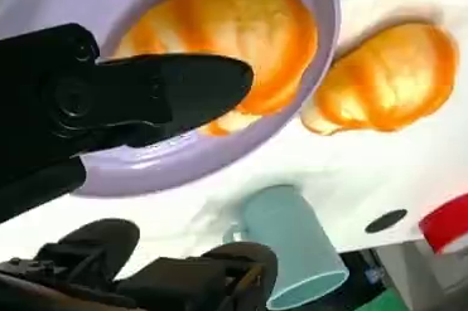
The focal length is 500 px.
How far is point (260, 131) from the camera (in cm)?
33.2
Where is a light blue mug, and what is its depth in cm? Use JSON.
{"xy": [293, 244], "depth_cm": 42.7}
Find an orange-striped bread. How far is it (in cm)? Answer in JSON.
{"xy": [231, 29], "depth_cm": 23.0}
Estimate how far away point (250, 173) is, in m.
0.427
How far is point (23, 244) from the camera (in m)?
0.408
